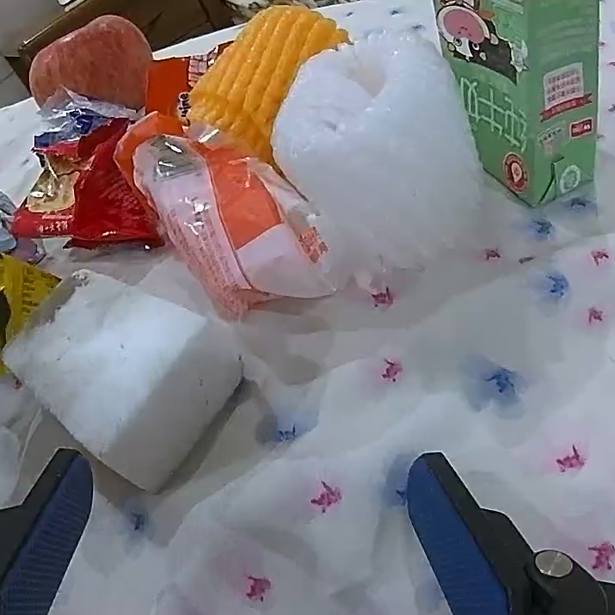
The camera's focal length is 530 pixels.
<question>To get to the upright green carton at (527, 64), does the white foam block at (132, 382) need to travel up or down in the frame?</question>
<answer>up</answer>
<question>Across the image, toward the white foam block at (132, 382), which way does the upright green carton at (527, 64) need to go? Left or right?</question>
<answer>left</answer>
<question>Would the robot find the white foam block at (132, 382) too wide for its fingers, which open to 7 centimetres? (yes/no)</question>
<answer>no</answer>
